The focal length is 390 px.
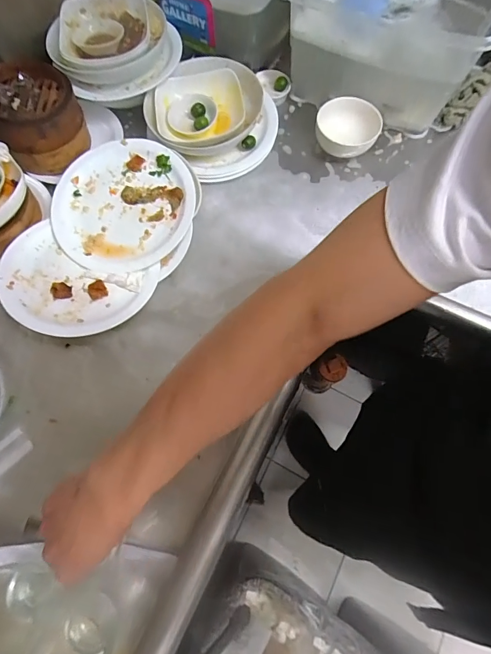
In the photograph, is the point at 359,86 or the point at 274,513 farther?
the point at 274,513

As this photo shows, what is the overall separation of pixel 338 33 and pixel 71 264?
1.855ft

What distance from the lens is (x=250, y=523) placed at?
4.127ft

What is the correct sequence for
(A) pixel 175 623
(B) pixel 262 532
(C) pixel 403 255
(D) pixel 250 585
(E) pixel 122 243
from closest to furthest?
(C) pixel 403 255 → (A) pixel 175 623 → (E) pixel 122 243 → (D) pixel 250 585 → (B) pixel 262 532

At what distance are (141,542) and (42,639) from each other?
133 millimetres

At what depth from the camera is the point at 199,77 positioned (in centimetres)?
66.4

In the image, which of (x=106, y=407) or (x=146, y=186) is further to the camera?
(x=146, y=186)

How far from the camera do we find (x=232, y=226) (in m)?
0.645

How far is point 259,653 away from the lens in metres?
0.776

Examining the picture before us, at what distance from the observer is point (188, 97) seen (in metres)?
0.666

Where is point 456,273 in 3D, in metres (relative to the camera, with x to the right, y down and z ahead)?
(0.123, -0.032, 0.232)

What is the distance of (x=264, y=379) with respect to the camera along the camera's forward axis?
1.054 ft

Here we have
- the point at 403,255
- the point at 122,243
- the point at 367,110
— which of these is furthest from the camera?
the point at 367,110

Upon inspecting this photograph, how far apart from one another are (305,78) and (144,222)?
0.406m

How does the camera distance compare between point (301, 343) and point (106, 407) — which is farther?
point (106, 407)

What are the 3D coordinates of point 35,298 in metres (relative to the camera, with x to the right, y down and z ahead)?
(-0.309, -0.042, 0.551)

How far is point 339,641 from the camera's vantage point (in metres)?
0.748

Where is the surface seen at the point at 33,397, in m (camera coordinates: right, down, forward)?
(-0.304, 0.100, 0.549)

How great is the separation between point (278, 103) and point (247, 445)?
625 millimetres

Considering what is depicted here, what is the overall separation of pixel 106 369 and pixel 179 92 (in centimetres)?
50.7

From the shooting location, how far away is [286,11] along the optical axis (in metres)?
0.638

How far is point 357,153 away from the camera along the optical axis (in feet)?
2.195

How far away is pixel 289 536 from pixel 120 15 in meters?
1.396
